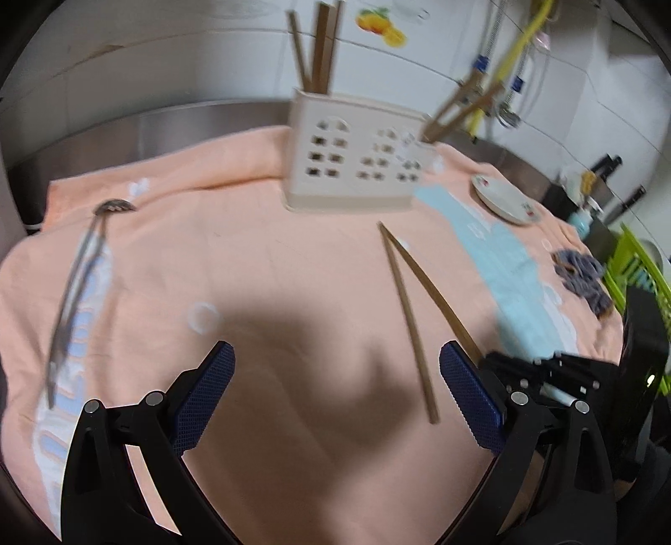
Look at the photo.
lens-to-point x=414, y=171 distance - 323mm
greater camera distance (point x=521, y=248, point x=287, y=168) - Point x=521, y=248
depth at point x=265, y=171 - 330mm
